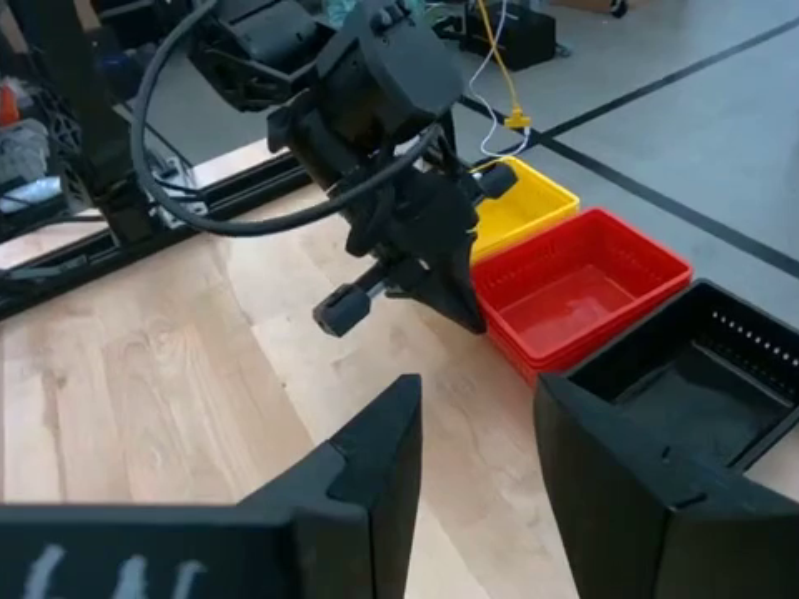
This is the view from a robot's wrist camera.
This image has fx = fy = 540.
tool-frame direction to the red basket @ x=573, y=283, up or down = down
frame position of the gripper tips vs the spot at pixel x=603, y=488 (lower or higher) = higher
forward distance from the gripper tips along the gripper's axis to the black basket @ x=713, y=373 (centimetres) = 26.7
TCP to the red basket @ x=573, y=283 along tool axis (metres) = 0.379
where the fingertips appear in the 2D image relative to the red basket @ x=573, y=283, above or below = below
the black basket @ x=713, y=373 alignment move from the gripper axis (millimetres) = right 207, then down 137
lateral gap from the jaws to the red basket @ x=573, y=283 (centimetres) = right 12.6
